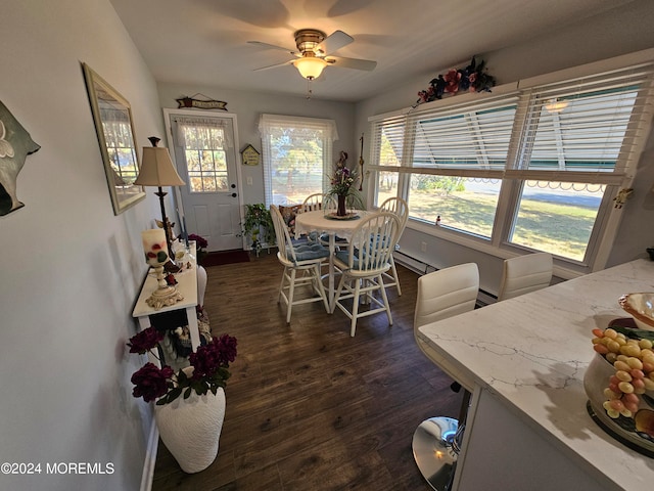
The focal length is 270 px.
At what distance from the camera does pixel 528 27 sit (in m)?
1.93

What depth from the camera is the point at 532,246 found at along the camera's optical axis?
2320 mm

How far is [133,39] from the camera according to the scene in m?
2.21

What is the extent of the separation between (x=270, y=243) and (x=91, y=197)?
11.0 feet

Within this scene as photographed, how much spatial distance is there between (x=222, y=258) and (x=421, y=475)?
3.59m

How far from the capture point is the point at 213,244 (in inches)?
168

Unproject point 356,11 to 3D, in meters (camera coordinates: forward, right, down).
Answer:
(1.77, 0.19, -1.55)

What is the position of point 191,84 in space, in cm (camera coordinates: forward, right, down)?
(357, -181, -215)

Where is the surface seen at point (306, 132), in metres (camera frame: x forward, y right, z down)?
(4.30, -0.34, -1.82)

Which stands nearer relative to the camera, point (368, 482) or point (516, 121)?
point (368, 482)

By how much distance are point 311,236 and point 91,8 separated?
2.41 meters

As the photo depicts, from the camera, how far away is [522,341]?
892 millimetres

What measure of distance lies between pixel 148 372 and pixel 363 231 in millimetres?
1590

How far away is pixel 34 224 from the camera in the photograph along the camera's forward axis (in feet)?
2.22

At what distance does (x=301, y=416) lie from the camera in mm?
1563

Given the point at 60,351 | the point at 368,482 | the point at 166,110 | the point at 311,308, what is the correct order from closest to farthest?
1. the point at 60,351
2. the point at 368,482
3. the point at 311,308
4. the point at 166,110

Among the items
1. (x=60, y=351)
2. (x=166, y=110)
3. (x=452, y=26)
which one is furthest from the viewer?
(x=166, y=110)

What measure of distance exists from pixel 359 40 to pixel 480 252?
224 centimetres

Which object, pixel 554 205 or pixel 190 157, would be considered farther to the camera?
pixel 190 157

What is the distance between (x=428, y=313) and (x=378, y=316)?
141cm

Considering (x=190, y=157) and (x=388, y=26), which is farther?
(x=190, y=157)

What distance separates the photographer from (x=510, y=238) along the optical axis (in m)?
2.48

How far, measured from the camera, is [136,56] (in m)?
2.35
